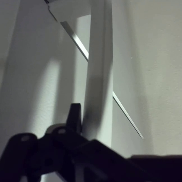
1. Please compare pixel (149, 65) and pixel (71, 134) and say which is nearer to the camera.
pixel (71, 134)
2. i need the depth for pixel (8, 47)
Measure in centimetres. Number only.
18.5
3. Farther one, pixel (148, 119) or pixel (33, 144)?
pixel (148, 119)
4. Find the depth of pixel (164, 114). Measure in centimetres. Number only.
91.5
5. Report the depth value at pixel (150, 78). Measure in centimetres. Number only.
102.4
